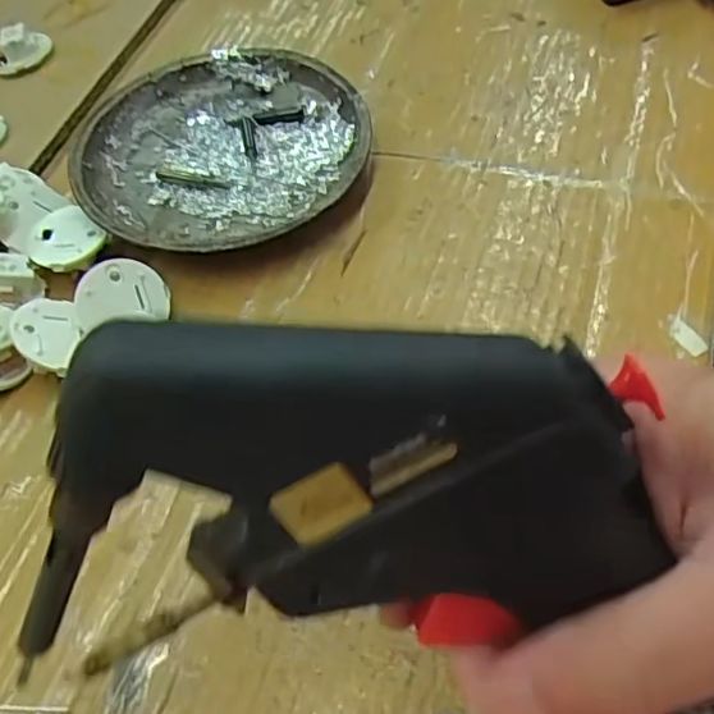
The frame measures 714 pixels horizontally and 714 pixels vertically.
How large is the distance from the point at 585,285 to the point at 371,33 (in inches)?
8.60

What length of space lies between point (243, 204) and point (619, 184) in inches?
6.98

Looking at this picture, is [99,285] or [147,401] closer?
[147,401]

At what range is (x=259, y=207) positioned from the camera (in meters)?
0.350

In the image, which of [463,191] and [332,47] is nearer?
[463,191]

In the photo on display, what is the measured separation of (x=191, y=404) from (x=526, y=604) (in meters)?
0.086

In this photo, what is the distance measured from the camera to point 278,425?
0.455 feet

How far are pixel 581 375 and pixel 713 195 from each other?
0.226m

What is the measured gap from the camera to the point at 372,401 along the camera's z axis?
13.8cm

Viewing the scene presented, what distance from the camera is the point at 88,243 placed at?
33.3 cm

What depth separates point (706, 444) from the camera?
0.520ft

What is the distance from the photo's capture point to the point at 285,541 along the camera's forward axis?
148mm

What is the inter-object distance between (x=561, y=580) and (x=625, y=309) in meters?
0.165

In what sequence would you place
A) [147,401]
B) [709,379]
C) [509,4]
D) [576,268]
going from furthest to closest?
[509,4] > [576,268] > [709,379] > [147,401]

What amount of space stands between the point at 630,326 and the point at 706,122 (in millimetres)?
135

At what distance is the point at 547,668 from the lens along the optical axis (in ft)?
0.514

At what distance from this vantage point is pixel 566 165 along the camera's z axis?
342 millimetres

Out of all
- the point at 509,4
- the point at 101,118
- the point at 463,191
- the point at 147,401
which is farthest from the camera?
the point at 509,4

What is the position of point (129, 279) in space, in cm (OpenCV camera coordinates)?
(-9.9, -3.4, 31.3)

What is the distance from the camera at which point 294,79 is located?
39.1 centimetres

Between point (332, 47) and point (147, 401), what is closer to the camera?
point (147, 401)

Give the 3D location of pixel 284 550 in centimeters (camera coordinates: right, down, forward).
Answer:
(-1.5, 4.0, 14.9)

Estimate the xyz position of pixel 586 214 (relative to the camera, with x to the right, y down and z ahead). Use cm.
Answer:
(10.3, -6.4, 32.1)
